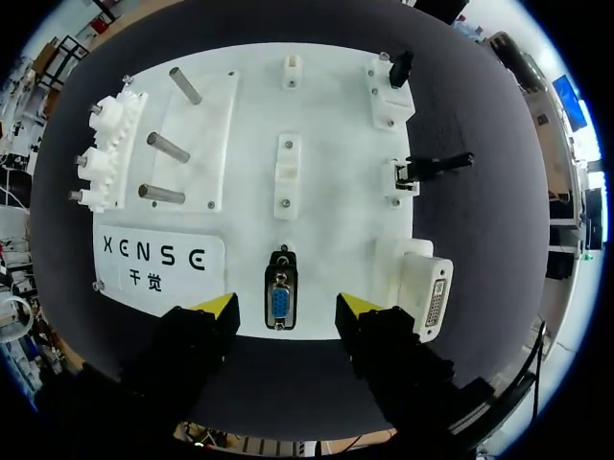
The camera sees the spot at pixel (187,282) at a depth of 13.2 centimeters.
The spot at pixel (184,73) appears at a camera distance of 13.2 centimeters.
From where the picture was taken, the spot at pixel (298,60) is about 12.0 centimeters away.
